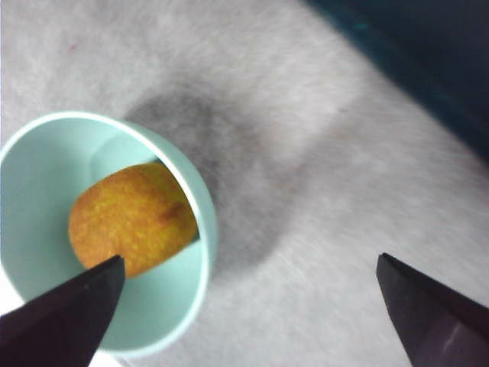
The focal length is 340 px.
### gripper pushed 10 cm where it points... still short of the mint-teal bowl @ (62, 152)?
No.

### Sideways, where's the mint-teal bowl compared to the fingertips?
Left 10.3 cm.

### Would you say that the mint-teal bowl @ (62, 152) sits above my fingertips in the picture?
Yes.

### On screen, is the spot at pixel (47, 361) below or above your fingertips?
Below.

